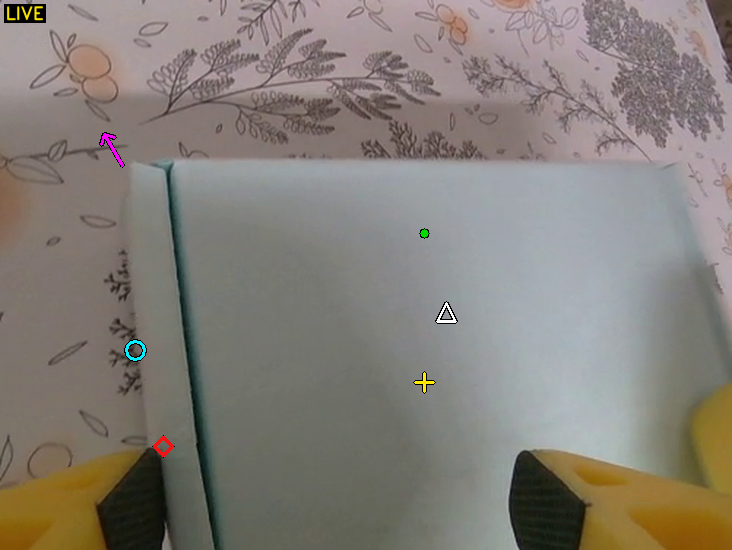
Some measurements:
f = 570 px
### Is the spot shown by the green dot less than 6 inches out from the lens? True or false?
True.

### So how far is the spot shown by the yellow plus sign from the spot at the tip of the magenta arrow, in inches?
3.9 inches.

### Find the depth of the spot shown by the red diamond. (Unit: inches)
3.6 inches.

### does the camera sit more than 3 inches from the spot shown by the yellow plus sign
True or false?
True.

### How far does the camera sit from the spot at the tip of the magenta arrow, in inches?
5.5 inches.

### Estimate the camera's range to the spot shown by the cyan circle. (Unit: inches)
5.2 inches.

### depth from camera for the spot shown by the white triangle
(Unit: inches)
4.9 inches.

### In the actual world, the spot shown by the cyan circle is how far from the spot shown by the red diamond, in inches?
1.9 inches.

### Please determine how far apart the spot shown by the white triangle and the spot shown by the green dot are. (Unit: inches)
0.7 inches.

